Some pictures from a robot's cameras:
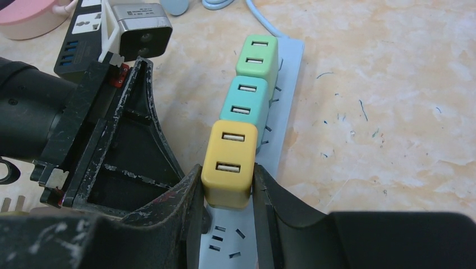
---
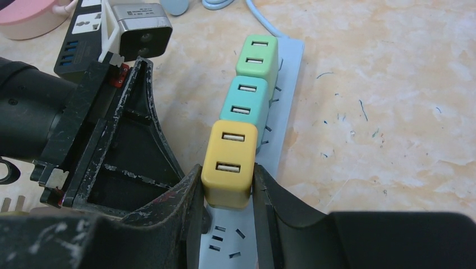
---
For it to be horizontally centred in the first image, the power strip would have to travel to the right.
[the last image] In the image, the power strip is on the left.
